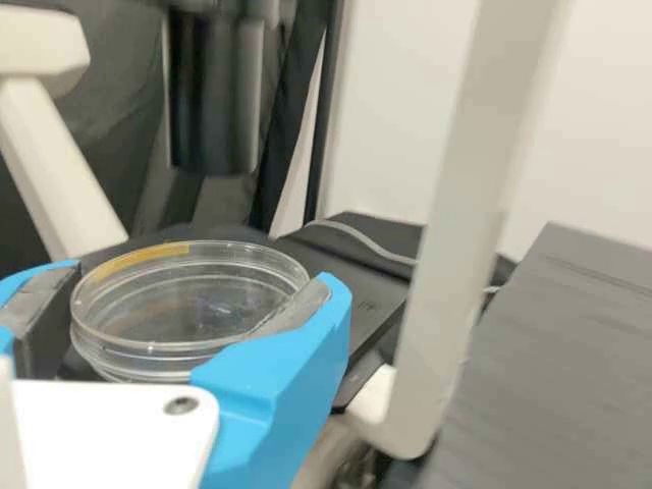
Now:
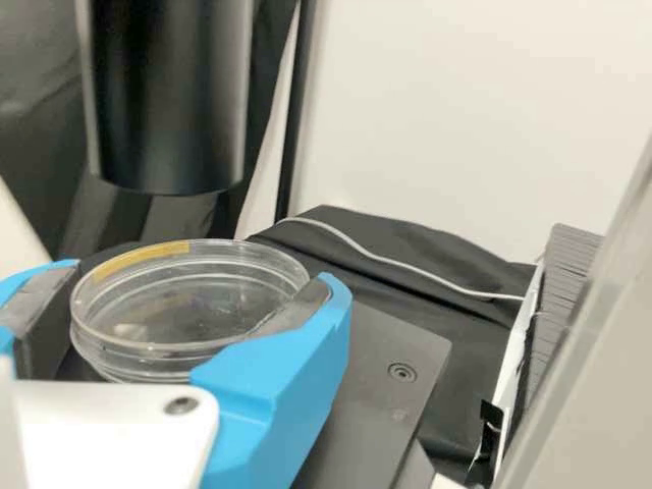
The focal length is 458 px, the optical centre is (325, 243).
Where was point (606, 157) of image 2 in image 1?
[603, 175]
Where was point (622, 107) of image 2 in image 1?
[616, 129]
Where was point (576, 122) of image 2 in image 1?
[573, 144]
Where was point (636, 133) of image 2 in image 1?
[629, 153]
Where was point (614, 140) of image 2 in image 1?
[610, 159]
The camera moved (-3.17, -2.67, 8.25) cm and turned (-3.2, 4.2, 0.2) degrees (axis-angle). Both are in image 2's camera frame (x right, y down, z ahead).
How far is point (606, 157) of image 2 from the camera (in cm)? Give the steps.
Same point in image 1: (603, 175)
Lens distortion: small
Corrected for the turn = (603, 175) rotated by (3.2, -4.2, -0.2) degrees = (561, 151)
Parallax in x = 561 − 606 = -45 px
Pixels from centre = 561 − 325 = 236 px
Depth = (focal length × move right − pixels from centre × move ahead) ÷ parallax = (458 × (-3.17) − 236 × 8.25) ÷ (-45) = (-1451.86 − 1947) ÷ (-45) = -3398.86 ÷ (-45) = 75.5 cm
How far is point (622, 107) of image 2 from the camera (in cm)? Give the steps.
Same point in image 1: (616, 129)
Lens distortion: small
Corrected for the turn = (616, 129) rotated by (3.2, -4.2, -0.2) degrees = (574, 106)
Parallax in x = 574 − 622 = -48 px
Pixels from centre = 574 − 325 = 249 px
Depth = (focal length × move right − pixels from centre × move ahead) ÷ parallax = (458 × (-3.17) − 249 × 8.25) ÷ (-48) = (-1451.86 − 2054.25) ÷ (-48) = -3506.11 ÷ (-48) = 73.0 cm
